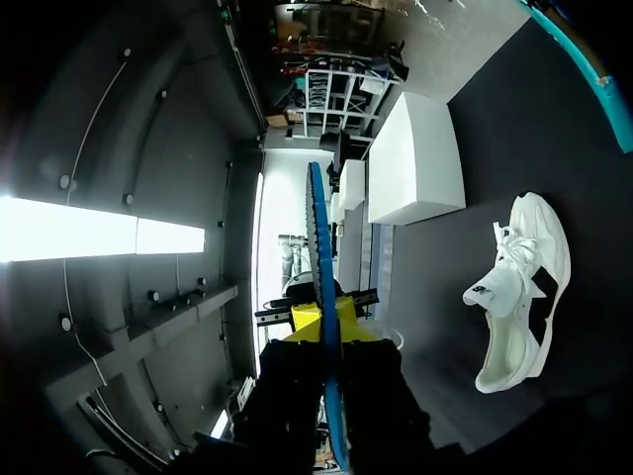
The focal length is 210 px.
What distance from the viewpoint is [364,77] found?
2.428 m

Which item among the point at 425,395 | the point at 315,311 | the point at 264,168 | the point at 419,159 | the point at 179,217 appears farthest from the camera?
the point at 264,168

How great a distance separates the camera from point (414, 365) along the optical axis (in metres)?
0.563

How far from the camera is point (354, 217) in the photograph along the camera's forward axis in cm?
178.9

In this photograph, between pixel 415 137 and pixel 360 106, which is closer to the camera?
pixel 415 137

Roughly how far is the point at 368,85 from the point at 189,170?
10.976ft

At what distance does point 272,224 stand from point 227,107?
9.075ft

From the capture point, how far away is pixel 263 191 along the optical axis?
4.534 m

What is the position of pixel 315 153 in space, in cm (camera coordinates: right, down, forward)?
(-38.3, -210.6, 455.6)

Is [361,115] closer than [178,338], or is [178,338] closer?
[178,338]

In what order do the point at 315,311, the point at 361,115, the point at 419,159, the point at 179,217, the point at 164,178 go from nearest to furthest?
the point at 315,311 < the point at 419,159 < the point at 164,178 < the point at 179,217 < the point at 361,115

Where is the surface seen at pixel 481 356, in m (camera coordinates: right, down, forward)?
(0.306, 0.231, 0.295)

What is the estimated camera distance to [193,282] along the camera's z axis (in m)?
3.262

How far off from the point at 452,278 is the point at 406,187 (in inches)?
9.92

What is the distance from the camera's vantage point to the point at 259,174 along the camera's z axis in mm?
4512

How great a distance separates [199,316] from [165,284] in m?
0.780

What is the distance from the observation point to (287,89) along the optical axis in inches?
102.65

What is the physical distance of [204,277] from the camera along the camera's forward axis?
369.4 centimetres

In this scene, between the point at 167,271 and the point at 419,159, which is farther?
the point at 167,271

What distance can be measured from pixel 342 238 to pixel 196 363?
3.694 metres

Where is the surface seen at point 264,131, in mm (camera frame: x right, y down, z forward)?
(-1693, -2852, 4527)

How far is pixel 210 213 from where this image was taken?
382.1cm

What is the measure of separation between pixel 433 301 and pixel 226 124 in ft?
15.989
